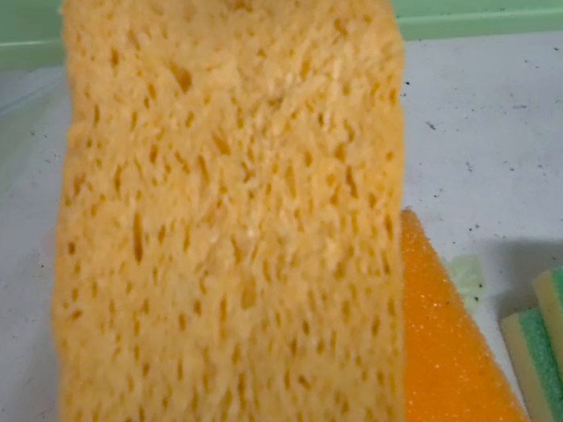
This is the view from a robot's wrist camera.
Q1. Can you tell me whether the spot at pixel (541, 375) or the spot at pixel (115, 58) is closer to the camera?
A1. the spot at pixel (115, 58)

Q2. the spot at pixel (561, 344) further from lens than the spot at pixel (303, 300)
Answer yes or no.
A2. yes

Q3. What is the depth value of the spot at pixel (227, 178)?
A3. 7.8cm

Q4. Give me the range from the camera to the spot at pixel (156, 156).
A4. 7.7cm

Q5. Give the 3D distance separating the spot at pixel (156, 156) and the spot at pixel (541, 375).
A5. 23.8cm

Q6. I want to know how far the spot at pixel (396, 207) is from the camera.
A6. 8.2cm

